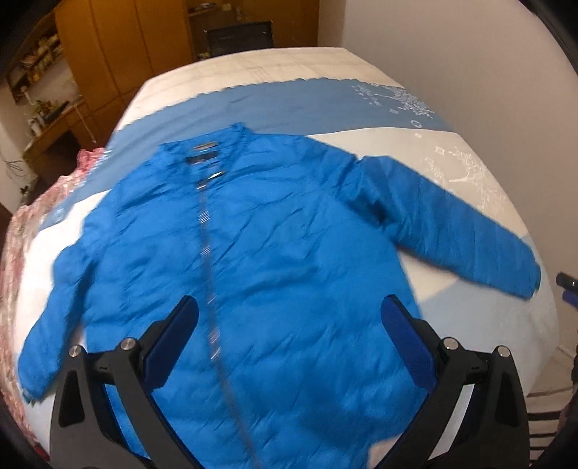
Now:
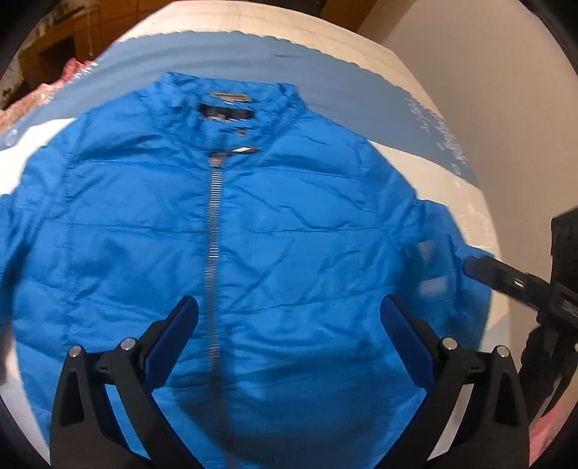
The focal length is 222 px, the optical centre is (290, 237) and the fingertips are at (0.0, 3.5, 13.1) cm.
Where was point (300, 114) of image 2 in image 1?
[249, 139]
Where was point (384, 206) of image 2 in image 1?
[321, 173]
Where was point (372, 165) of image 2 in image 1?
[307, 151]
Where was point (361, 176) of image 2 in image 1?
[299, 161]
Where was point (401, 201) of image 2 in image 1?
[337, 166]
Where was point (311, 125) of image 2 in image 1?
[257, 143]
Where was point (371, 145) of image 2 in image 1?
[309, 137]
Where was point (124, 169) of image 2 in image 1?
[150, 208]
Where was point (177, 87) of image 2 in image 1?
[169, 152]
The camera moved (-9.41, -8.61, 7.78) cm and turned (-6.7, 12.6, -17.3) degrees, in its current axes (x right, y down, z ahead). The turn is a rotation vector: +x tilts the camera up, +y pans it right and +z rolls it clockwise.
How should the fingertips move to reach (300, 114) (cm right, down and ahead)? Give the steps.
Same point in image 1: (249, 139)
Lens distortion: significant, but it mostly cancels in the depth
Corrected for the turn = (249, 139) rotated by (6.7, -12.6, 17.3) degrees = (232, 83)
Parallax in x = 232 − 300 = -68 px
Pixels from centre = 232 − 290 = -58 px
Depth = (focal length × move right − pixels from centre × move ahead) ÷ parallax = (222 × (-9.41) − (-58) × 7.78) ÷ (-68) = (-2089.02 − (-451.24)) ÷ (-68) = -1637.78 ÷ (-68) = 24.1 cm
Right of the camera ≈ 1.2 cm
Down from the camera ≈ -15.0 cm
Offset = (right, down, depth) − fingertips = (1.2, -15.0, 24.1) − (0.0, 3.5, 13.1) = (1.2, -18.5, 11.0) cm
Between the fingers? no
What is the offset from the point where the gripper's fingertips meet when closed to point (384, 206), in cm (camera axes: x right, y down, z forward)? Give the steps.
Same point in image 1: (321, 173)
Lens distortion: small
Corrected for the turn = (321, 173) rotated by (6.7, -12.6, 17.3) degrees = (295, 151)
Parallax in x = 295 − 384 = -89 px
Pixels from centre = 295 − 290 = 5 px
Depth = (focal length × move right − pixels from centre × move ahead) ÷ parallax = (222 × (-9.41) − 5 × 7.78) ÷ (-89) = (-2089.02 − 38.9) ÷ (-89) = -2127.92 ÷ (-89) = 23.9 cm
Right of the camera ≈ 10.8 cm
Down from the camera ≈ -3.6 cm
Offset = (right, down, depth) − fingertips = (10.8, -3.6, 23.9) − (0.0, 3.5, 13.1) = (10.8, -7.1, 10.8) cm
Between the fingers? no
